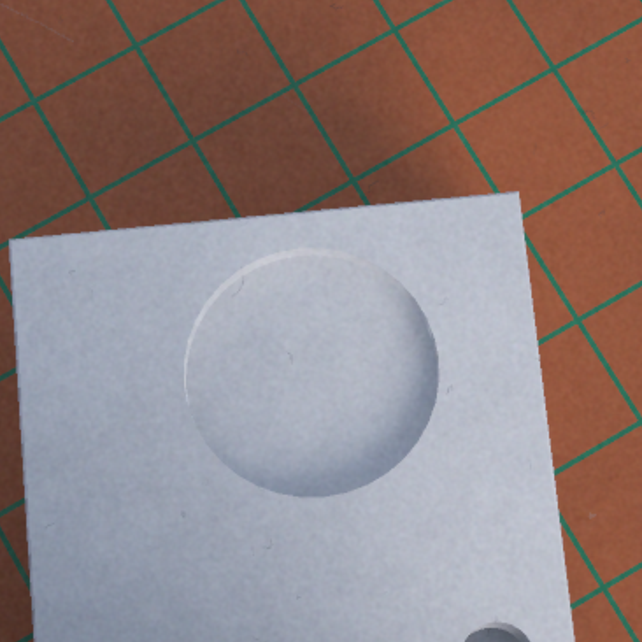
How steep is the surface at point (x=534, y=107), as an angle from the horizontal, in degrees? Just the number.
0
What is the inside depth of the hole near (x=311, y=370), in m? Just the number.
0.004
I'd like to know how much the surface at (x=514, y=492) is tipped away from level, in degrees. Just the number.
0
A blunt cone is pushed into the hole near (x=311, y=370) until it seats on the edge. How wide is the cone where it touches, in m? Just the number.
0.041
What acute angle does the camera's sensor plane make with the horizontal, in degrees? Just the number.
14
